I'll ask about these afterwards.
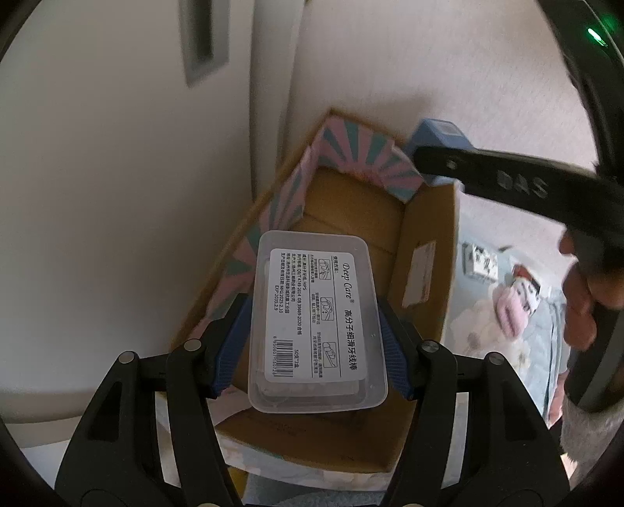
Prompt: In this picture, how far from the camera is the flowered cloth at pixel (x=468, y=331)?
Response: Approx. 29.0 cm.

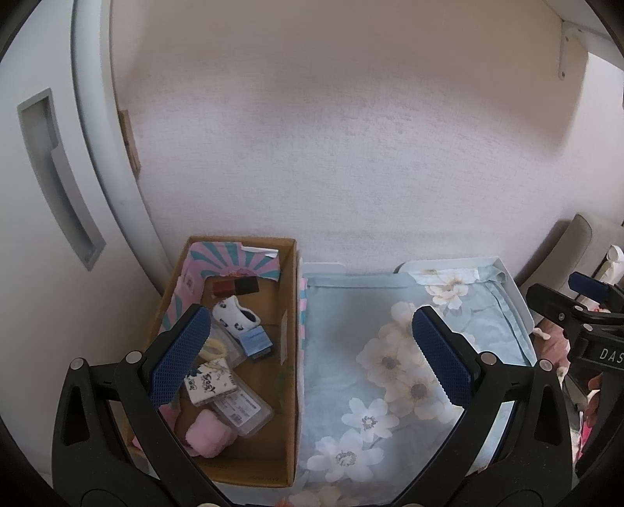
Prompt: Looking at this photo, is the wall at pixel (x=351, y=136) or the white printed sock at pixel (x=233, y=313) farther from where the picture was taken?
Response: The white printed sock.

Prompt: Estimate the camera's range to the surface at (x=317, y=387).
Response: Approx. 35.0 cm.

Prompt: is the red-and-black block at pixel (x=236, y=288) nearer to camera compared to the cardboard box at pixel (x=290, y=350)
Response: No.

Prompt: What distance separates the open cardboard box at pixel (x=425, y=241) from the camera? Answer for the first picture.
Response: Approx. 26.1 cm.

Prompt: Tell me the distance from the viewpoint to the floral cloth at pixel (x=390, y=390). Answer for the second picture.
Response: Approx. 34.5 cm.

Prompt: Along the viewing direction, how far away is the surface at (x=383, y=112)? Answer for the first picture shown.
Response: Approx. 24.8 cm.

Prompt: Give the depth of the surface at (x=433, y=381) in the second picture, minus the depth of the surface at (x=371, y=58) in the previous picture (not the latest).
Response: 15.7 cm.

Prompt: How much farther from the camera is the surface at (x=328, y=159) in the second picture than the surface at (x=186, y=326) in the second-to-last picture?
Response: 17.9 cm.

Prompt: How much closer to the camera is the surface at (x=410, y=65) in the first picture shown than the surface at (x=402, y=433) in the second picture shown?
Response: 10.3 cm.

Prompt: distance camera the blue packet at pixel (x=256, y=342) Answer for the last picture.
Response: Approx. 36.7 cm.

